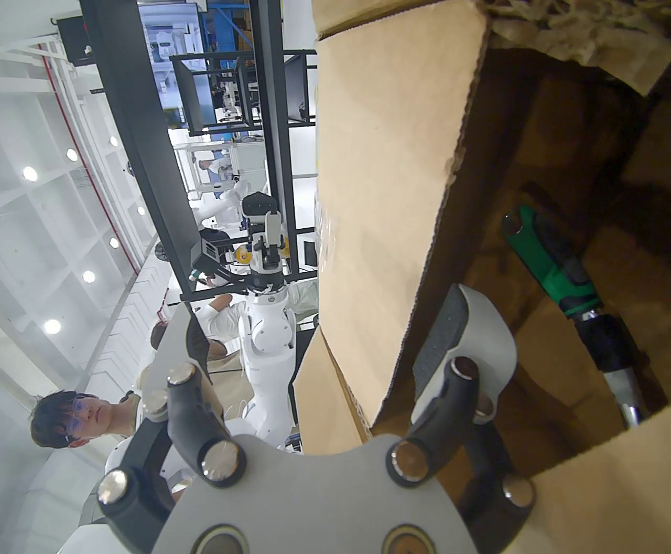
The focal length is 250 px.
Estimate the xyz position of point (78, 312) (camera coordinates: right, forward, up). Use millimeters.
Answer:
(-4107, 4014, -559)

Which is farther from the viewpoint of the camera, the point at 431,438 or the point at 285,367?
the point at 285,367

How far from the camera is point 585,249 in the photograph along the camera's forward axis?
0.524 ft

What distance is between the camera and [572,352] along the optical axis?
17.9 centimetres

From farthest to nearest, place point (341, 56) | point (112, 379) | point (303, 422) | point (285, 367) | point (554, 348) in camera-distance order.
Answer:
point (112, 379), point (285, 367), point (303, 422), point (554, 348), point (341, 56)

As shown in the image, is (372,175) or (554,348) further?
(554,348)

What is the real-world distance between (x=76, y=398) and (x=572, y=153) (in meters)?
1.283

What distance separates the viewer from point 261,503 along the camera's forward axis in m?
0.050

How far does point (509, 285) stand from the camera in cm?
21.7

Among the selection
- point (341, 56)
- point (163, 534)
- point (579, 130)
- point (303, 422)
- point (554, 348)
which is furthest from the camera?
point (303, 422)

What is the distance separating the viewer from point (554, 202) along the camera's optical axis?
0.173 m

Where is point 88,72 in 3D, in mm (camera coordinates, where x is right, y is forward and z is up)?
(-4056, 3814, 3501)

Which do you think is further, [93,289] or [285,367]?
[93,289]

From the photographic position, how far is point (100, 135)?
435.8 centimetres

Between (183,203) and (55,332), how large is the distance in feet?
15.269

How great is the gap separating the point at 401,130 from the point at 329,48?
7.3 cm

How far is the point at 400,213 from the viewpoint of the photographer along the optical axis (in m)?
0.100

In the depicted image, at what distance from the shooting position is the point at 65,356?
3.540 m

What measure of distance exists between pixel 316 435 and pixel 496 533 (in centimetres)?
22.8

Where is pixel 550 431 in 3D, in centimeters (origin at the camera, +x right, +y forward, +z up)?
(17.6, 19.2, -12.1)

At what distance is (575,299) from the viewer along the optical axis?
0.503 ft

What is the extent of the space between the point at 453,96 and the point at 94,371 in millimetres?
5180

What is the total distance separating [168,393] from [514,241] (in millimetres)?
222
